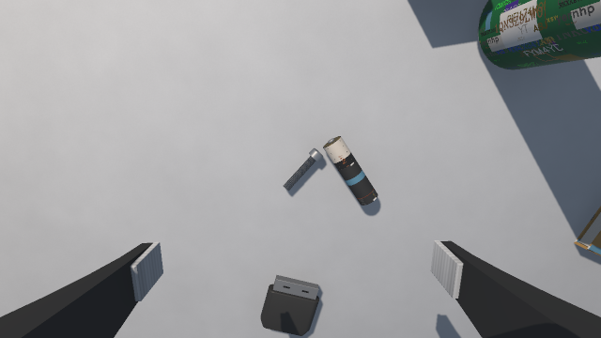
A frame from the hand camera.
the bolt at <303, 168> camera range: 0.197 metres
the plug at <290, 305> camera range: 0.218 metres
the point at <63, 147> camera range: 0.199 metres
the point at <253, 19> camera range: 0.182 metres
